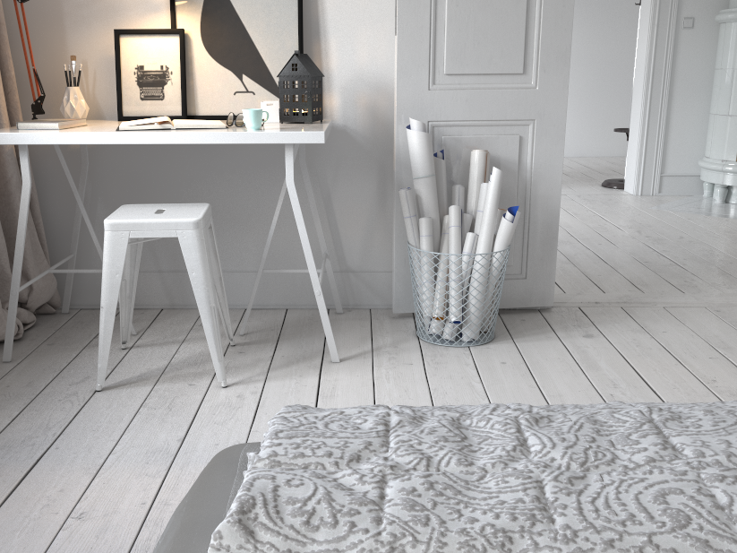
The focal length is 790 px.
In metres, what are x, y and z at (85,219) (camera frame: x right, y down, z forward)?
(-1.03, -0.21, 2.86)

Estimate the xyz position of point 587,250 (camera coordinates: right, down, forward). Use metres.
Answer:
(1.20, -0.14, 4.40)

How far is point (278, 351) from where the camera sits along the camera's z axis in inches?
110

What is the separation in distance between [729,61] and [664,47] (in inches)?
19.9

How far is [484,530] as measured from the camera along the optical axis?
0.66 metres

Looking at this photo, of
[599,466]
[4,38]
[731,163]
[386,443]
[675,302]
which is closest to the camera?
[599,466]

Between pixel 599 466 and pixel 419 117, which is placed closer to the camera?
pixel 599 466

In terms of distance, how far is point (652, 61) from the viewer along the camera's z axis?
602cm

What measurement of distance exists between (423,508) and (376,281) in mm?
2616

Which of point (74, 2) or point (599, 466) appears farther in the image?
point (74, 2)

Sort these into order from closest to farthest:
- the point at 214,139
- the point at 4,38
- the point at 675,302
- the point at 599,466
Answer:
1. the point at 599,466
2. the point at 214,139
3. the point at 4,38
4. the point at 675,302

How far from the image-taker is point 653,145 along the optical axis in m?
6.18

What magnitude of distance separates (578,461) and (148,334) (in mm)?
2446

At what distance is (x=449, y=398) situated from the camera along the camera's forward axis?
241cm

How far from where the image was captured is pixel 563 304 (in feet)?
11.1

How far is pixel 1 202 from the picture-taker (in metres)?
2.91

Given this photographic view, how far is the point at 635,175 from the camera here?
625cm

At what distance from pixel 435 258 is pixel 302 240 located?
23.3 inches

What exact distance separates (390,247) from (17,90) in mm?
1562

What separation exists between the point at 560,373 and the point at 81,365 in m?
1.61

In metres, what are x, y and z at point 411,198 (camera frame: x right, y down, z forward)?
(0.15, -0.28, 2.89)

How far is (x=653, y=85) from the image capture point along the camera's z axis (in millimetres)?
6064
